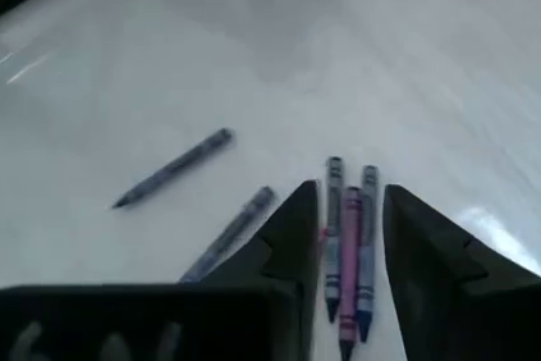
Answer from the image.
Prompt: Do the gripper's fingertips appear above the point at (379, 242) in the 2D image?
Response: Yes.

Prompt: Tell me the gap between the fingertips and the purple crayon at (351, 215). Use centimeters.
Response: It's 12.9 centimeters.

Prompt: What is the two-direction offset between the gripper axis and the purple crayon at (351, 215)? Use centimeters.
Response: Move the gripper 1.2 centimeters right and 7.1 centimeters down.

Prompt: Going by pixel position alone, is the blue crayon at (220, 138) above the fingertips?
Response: Yes.

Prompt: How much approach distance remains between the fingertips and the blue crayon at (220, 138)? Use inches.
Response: Roughly 6.7 inches ahead of the tips.

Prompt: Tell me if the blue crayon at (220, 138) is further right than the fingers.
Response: No

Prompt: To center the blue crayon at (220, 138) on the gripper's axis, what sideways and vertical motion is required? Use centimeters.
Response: In the tool frame, pointing the fingers straight at the blue crayon at (220, 138) calls for a shift of 7.3 centimeters left and 4.9 centimeters down.

